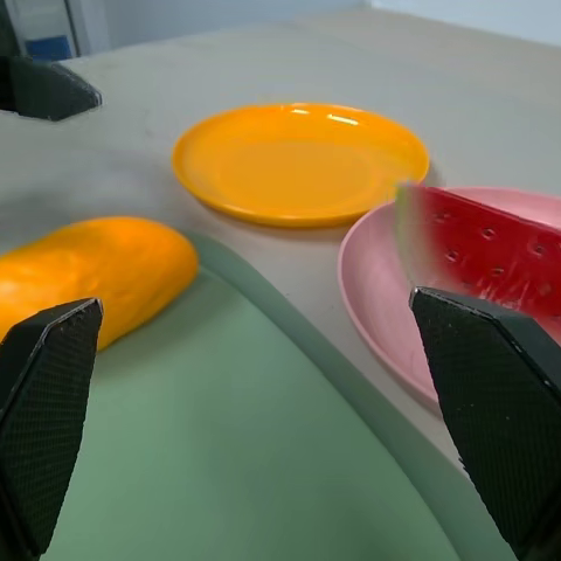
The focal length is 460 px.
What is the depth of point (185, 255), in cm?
23.3
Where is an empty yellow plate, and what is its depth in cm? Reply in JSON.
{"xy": [303, 159], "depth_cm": 37.7}
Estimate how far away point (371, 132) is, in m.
0.393
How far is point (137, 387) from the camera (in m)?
0.209
